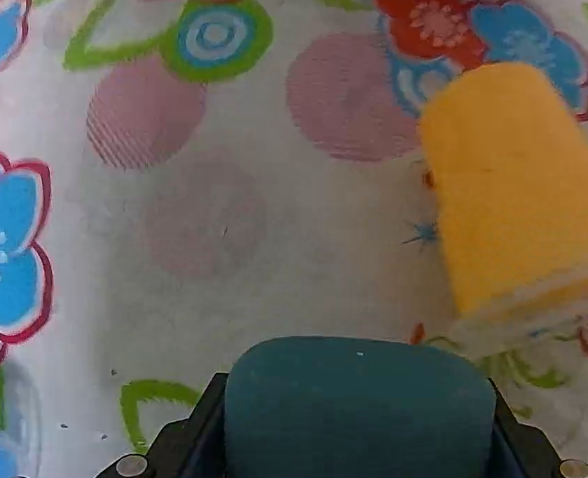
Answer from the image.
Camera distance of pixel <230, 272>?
5.9 inches
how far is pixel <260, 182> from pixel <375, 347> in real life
3.3 inches
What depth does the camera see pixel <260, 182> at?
6.2 inches
